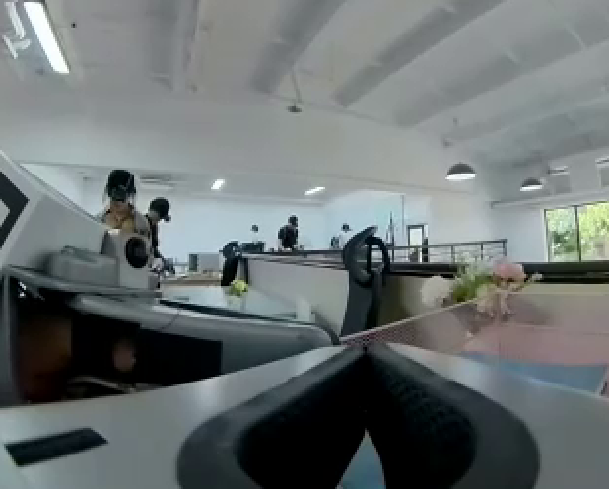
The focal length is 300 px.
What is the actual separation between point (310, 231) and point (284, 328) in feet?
19.032

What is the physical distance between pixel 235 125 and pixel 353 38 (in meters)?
2.288

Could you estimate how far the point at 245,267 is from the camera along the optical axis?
2930mm

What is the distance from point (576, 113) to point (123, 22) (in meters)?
6.930

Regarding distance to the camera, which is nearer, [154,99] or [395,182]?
[154,99]

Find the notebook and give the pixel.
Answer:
(554,375)

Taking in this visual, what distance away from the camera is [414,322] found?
11.82 inches

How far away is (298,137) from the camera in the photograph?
15.981ft

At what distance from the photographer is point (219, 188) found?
542.3cm

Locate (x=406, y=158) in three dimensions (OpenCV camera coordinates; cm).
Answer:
(198.8, -167.5, 542.6)

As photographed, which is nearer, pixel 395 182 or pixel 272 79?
pixel 272 79

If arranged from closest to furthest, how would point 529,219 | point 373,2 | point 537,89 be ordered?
point 373,2 → point 537,89 → point 529,219

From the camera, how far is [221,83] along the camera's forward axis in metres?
4.302

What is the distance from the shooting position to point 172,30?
296.9cm

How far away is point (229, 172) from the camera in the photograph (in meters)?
4.666

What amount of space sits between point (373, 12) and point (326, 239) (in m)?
4.155

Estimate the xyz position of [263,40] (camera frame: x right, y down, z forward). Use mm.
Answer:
(-632, -2548, 3304)

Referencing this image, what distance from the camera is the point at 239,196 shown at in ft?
18.083
